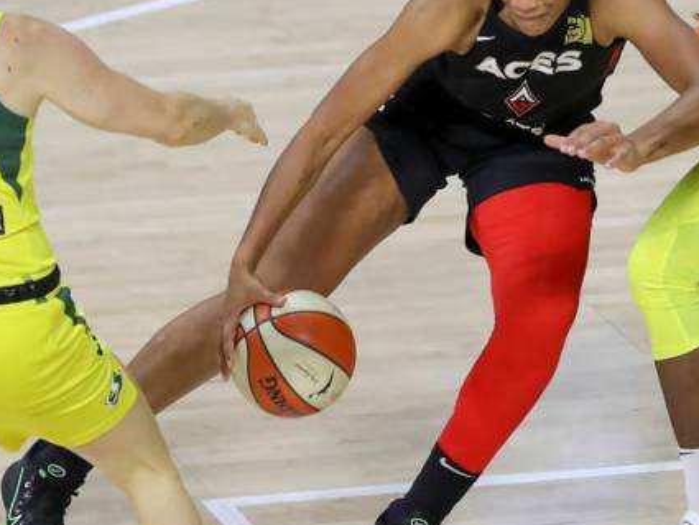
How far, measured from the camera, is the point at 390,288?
14.6 meters

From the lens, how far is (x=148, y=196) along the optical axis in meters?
15.8

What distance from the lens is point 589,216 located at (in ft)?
37.1

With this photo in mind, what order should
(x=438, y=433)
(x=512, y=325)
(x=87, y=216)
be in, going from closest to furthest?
(x=512, y=325), (x=438, y=433), (x=87, y=216)

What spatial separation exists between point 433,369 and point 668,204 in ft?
8.79

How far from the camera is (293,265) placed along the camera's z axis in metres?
11.5

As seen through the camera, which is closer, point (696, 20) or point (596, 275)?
point (696, 20)

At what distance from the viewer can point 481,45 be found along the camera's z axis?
35.4 feet

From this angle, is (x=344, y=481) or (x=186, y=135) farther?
(x=344, y=481)

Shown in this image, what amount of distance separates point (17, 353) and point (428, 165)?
107 inches

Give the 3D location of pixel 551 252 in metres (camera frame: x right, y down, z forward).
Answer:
(0.45, -0.02, 11.01)

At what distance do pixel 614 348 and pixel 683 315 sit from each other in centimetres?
333

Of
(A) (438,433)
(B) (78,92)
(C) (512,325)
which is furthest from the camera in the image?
(A) (438,433)

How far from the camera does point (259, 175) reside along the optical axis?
52.8ft

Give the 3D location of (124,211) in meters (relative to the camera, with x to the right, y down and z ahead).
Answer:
(-0.70, -0.16, 15.53)

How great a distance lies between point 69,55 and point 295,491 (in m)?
3.41

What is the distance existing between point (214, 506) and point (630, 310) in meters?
2.61

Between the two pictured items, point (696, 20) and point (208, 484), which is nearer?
point (696, 20)

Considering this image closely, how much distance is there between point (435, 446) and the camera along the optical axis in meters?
11.3

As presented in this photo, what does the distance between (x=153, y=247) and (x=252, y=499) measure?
292 cm

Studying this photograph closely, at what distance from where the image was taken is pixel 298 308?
10.7 metres

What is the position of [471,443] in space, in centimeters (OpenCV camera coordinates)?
(27, 40, 1093)

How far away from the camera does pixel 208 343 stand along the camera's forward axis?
37.9ft
